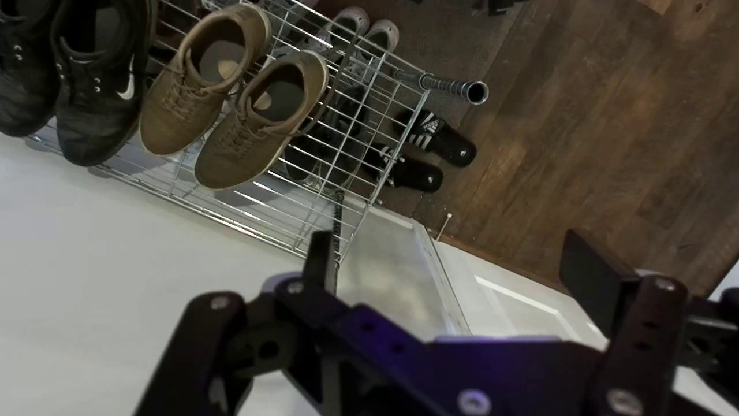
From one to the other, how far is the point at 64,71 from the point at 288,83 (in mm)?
312

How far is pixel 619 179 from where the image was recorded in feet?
4.77

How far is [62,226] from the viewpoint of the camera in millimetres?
626

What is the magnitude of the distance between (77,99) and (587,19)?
1328mm

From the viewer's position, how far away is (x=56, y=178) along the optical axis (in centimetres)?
73.6

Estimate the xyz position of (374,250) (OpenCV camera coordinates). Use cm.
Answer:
(0.6, 10.5, 107.8)

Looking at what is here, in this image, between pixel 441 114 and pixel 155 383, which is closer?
pixel 155 383

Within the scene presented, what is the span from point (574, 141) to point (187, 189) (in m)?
1.19

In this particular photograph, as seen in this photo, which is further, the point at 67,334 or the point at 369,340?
the point at 67,334

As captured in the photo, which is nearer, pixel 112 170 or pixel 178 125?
pixel 178 125

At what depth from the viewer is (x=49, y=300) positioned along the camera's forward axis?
49.8 cm

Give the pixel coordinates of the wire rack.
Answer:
(247, 230)

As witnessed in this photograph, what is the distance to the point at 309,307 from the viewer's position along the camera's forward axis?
107mm

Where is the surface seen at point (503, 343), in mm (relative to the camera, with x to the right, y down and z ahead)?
(30, 31, 98)

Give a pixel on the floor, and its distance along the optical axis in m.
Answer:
(548, 144), 1.399 m

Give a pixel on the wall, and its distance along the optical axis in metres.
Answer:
(127, 248), 0.647 metres

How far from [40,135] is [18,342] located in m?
0.53

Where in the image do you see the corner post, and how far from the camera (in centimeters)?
(456,86), 49.1 centimeters

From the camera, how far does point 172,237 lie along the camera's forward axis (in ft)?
2.38

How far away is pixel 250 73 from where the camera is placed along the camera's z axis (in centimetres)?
64.4

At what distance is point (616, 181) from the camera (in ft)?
4.78
